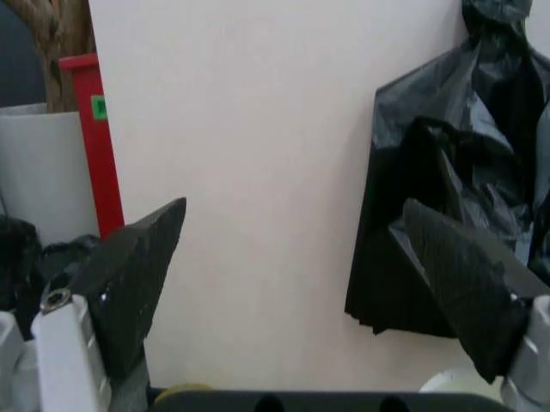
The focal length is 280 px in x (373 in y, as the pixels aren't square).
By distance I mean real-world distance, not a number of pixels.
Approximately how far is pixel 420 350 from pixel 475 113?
0.370 meters

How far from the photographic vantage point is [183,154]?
1.589 ft

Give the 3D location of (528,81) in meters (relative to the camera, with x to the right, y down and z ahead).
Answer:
(0.327, -0.122, 0.360)

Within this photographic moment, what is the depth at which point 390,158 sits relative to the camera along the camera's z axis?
1.299 ft

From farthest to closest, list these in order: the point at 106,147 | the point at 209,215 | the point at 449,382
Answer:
the point at 106,147
the point at 209,215
the point at 449,382

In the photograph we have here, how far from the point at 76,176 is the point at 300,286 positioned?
60.9 cm

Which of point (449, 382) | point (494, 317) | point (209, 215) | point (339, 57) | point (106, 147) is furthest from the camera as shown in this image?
point (106, 147)

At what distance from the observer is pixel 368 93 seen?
43.6cm

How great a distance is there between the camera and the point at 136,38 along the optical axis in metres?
0.442

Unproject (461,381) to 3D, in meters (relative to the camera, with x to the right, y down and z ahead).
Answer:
(0.239, 0.167, 0.356)

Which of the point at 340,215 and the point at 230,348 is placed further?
the point at 230,348

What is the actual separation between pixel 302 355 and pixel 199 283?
0.235m

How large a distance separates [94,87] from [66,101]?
282 mm

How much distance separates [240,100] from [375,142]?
0.218 meters

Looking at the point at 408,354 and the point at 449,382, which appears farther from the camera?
the point at 408,354

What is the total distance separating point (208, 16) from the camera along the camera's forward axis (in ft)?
1.399

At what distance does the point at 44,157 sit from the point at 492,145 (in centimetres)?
89.8

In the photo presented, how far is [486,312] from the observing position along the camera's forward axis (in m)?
0.080

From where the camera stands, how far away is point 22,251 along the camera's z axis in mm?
677

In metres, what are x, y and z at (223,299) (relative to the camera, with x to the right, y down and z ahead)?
(-0.103, 0.136, 0.551)

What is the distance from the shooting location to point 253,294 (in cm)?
54.3

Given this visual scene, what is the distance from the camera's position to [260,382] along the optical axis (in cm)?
59.5

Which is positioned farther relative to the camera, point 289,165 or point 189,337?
point 189,337
